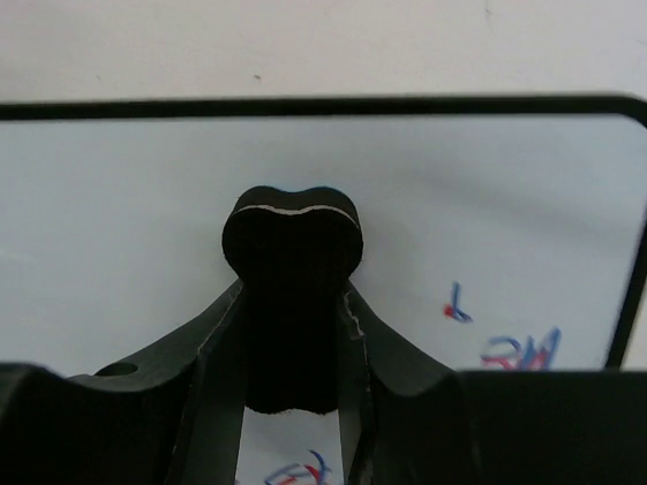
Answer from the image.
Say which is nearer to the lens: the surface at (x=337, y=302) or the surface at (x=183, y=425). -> the surface at (x=183, y=425)
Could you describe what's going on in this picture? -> A dark two-fingered gripper is holding a black object with a rounded, two-lobed top over a white surface with a black border. Red and blue handwritten marks are visible on the surface towards the lower right and bottom. Beyond the border is a plain, pale background.
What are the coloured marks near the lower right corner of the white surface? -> Red and blue pen scribbles
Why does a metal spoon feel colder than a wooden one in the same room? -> Metal conducts heat away from your hand faster than wood does, so it feels colder.
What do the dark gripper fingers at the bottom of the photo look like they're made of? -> Dark, matte plastic or rubber
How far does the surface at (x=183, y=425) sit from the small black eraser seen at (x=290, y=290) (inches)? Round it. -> 3 inches
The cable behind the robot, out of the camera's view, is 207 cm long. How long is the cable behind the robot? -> The cable behind the robot is 207 cm long.
